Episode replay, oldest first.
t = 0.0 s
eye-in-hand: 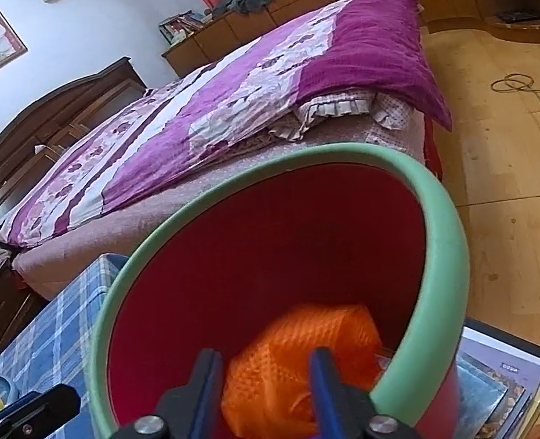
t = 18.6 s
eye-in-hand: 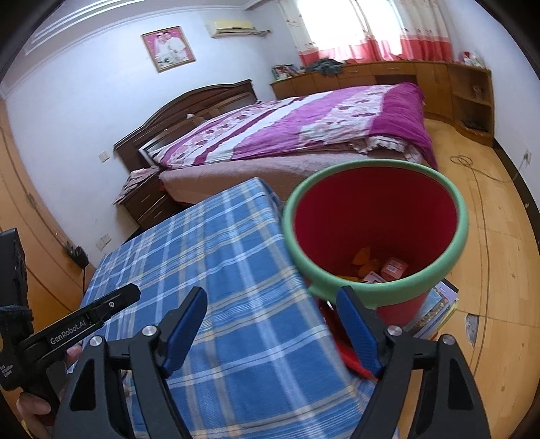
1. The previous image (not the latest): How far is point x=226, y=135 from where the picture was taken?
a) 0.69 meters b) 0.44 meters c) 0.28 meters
a)
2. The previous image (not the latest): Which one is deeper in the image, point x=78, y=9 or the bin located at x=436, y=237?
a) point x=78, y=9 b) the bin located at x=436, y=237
a)
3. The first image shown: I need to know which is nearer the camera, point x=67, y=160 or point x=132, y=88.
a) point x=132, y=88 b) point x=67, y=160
b)
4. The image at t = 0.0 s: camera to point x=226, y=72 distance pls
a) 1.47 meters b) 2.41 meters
a)
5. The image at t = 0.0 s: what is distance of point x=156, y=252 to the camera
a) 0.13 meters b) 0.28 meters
b)
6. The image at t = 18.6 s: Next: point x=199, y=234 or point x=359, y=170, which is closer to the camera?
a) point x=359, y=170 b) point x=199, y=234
a)
